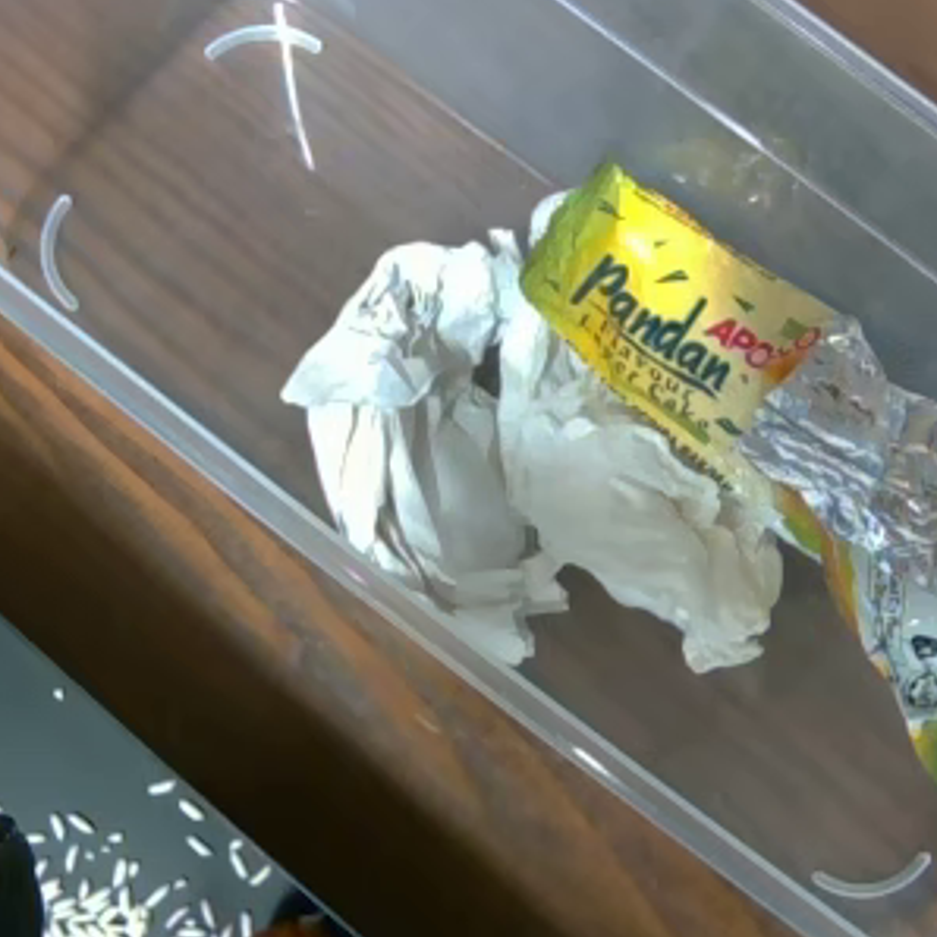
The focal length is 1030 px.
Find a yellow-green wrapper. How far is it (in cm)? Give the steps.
Location: (712, 331)
Edges: (539, 236), (771, 392)
Span in pixels = sqrt((771 - 539)^2 + (392 - 236)^2) = 280 px
Actual span ≈ 6.5 cm
Distance = focal length * actual span / span in pixels = 1030 * 6.5 / 280 = 23.9 cm
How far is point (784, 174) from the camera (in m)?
0.224
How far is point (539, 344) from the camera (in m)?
0.231
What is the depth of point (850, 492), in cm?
21.1
